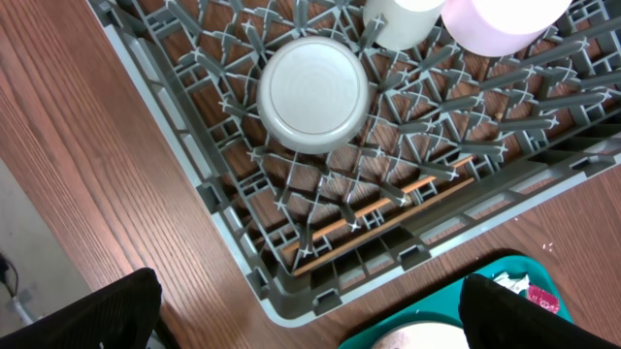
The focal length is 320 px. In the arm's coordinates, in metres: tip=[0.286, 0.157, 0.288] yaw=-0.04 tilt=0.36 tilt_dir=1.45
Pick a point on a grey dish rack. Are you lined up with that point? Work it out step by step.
Grey dish rack: at (561, 156)
Spot straight below the gripper: (303, 179)
Gap right in the image ≈ 0.274 m
Gap up in the image ≈ 0.034 m
Image right, in the arm's axes = (cos(yaw), sin(yaw)) = (cos(-0.04), sin(-0.04)) = (0.999, -0.040)
Image up, in the arm's axes = (-sin(yaw), cos(yaw)) = (0.040, 0.999)
Move = gap right × image right + gap up × image up = 0.274 × (0.999, -0.040) + 0.034 × (0.040, 0.999) = (0.275, 0.023) m
Target = tip + move = (0.286, 0.157) + (0.275, 0.023) = (0.561, 0.180) m
Length of the move = √(0.275² + 0.023²) = 0.276 m
Lined up (within 0.02 m)? 0.276 ≥ 0.02, so no
